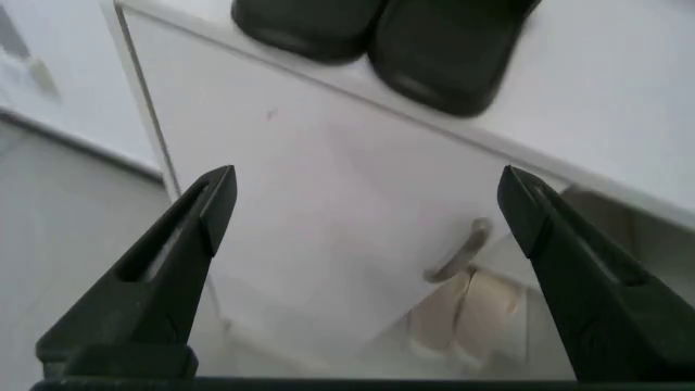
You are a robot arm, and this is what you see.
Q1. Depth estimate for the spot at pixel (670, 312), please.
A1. It's roughly 69 millimeters from the lens.

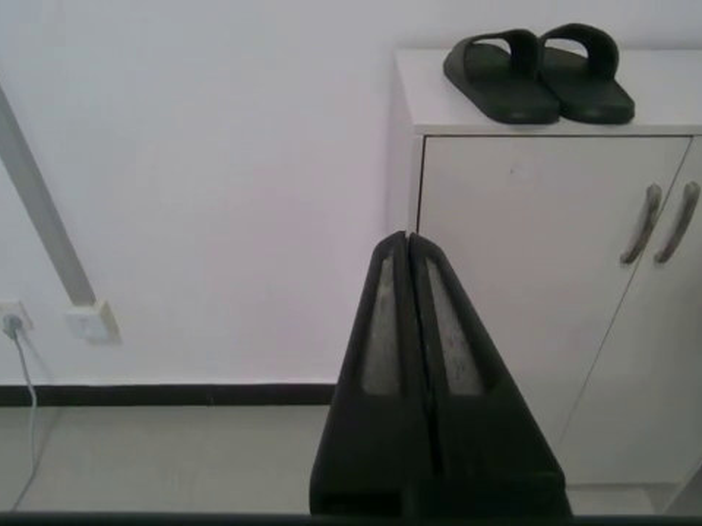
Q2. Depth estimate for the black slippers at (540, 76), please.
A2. It's roughly 424 millimeters from the lens.

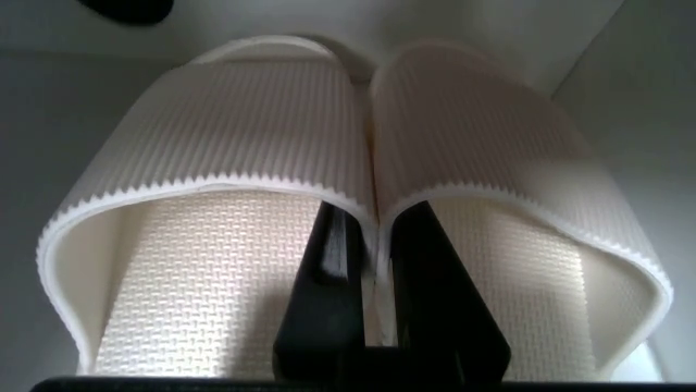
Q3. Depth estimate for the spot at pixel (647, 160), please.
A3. It's roughly 163 millimeters from the lens.

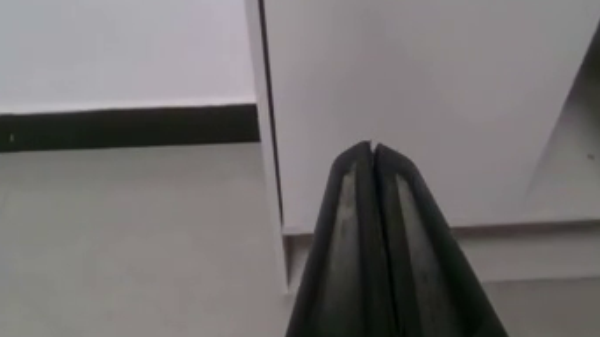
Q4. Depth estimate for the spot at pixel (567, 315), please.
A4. It's roughly 602 millimeters from the lens.

